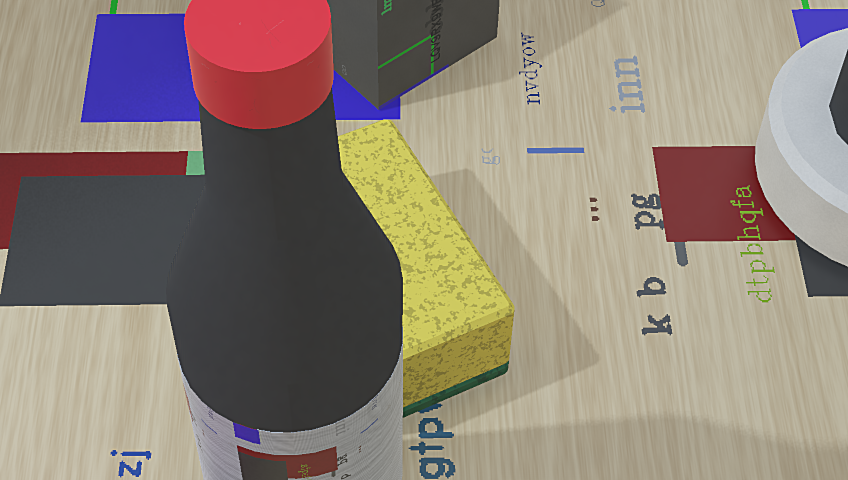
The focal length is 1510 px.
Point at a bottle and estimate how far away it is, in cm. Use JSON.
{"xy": [282, 263], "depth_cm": 34.7}
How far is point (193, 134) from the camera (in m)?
0.60
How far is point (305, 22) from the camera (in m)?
0.31
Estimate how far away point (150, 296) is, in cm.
54.9
